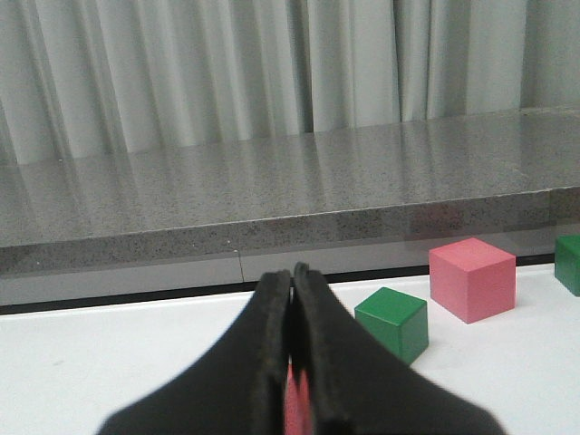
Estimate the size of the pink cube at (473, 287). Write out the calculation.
Actual size ≈ 9.0 cm
Opposite edges: (471, 238), (475, 321)
Size in the image = √((475 − 471)² + (321 − 238)²) = 83 px
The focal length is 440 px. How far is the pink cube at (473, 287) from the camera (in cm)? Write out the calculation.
Distance = focal length × actual size ÷ size in the image = 440 × 9.0 ÷ 83 = 47.7 cm
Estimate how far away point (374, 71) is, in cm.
109.4
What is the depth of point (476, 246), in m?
0.487
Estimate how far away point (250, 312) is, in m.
0.095
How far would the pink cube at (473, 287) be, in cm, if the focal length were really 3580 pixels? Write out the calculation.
Distance = focal length × actual size ÷ size in the image = 3580 × 9.0 ÷ 83 = 388.2 cm
